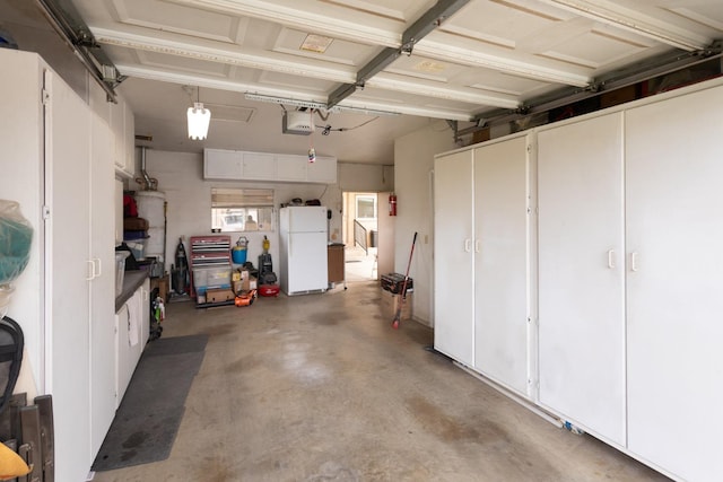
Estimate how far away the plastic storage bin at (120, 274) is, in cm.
279.7
